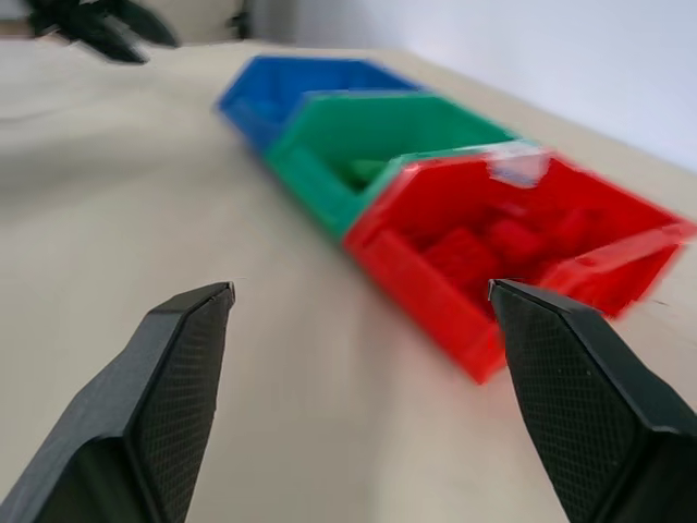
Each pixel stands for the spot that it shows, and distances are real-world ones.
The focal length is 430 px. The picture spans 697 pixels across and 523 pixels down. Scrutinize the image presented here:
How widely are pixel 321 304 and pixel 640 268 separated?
0.627ft

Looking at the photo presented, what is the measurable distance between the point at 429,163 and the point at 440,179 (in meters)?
0.014

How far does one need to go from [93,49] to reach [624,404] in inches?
16.43

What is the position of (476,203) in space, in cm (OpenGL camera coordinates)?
(9.5, 4.1, -31.0)

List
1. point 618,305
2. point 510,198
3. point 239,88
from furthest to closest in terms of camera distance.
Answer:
point 239,88 > point 510,198 > point 618,305

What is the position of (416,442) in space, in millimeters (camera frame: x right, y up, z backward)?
(33, -83, -196)

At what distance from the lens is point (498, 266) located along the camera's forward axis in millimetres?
246

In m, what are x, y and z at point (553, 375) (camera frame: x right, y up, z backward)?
(0.037, -0.020, -0.075)

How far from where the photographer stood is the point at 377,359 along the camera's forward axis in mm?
231

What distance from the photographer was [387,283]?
10.00 inches

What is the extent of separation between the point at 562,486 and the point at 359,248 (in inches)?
8.01

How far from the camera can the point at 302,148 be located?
0.324 meters

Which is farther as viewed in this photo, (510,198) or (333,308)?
(510,198)

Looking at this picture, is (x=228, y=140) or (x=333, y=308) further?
(x=228, y=140)

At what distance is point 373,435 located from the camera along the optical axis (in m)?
0.196

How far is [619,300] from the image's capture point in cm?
25.5

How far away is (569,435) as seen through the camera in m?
0.070

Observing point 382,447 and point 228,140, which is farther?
point 228,140

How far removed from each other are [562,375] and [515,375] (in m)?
0.020

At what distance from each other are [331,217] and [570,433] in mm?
227

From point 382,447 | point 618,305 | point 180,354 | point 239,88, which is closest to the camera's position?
point 180,354

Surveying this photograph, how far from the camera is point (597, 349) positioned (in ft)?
0.218

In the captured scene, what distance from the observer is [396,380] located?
0.727ft
